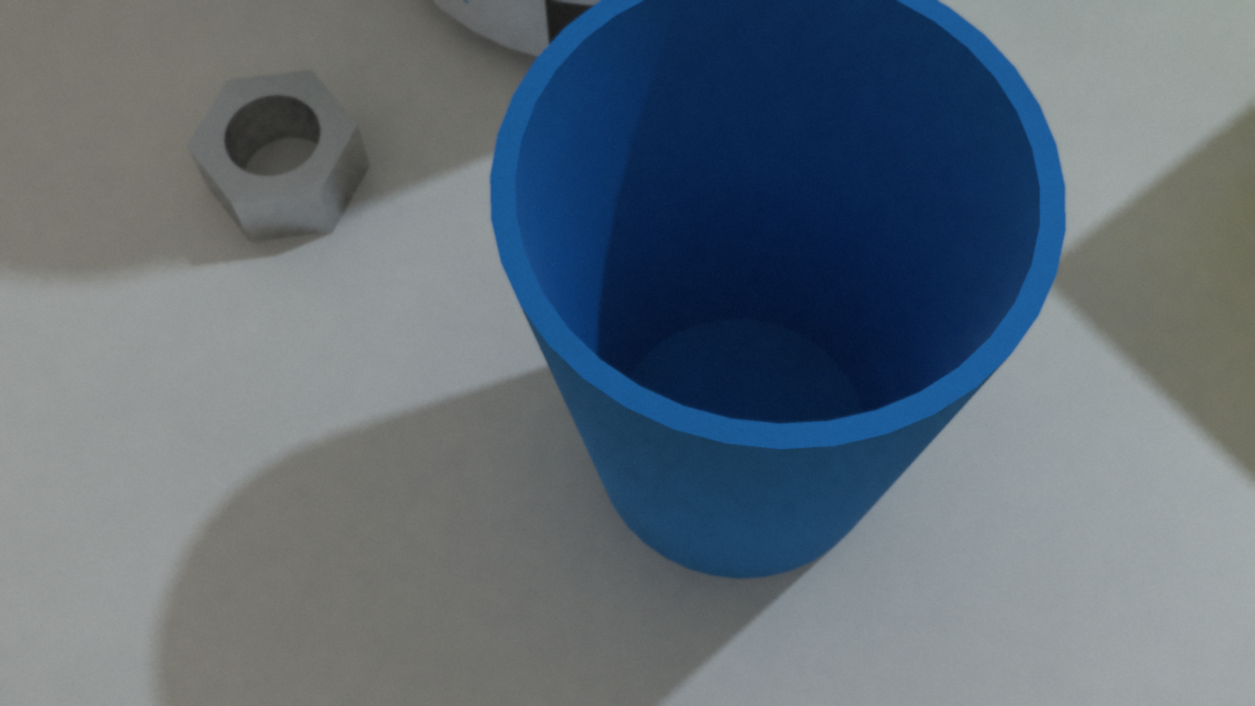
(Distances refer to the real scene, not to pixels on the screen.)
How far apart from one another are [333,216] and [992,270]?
12.5cm

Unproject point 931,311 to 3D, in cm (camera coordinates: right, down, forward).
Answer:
(4.3, -0.6, 21.9)

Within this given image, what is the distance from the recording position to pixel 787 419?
25.2 cm

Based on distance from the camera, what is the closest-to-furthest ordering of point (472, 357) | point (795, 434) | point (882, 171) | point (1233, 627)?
1. point (795, 434)
2. point (882, 171)
3. point (1233, 627)
4. point (472, 357)

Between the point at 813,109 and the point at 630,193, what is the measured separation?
2.9cm

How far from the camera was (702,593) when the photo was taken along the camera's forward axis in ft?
0.80

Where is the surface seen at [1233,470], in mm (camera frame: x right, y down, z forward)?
(100, 19, 252)

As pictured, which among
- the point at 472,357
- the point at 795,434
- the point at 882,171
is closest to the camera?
the point at 795,434

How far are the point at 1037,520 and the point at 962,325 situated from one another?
0.193 ft

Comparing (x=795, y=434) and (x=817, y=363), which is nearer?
(x=795, y=434)

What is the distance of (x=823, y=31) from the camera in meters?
0.20

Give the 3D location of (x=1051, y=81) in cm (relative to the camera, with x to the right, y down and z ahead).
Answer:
(7.9, -5.0, 28.5)

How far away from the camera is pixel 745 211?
23.5 cm

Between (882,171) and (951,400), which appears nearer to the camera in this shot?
(951,400)

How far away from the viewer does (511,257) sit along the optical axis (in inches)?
6.96

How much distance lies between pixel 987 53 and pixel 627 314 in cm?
7.7

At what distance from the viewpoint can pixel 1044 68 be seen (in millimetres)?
286

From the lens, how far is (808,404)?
25.3 cm

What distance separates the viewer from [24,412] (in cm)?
25.9

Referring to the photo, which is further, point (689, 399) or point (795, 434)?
point (689, 399)

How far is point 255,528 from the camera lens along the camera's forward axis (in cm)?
25.0

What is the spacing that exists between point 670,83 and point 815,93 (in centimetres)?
2.0

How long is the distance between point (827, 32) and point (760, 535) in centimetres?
6.9
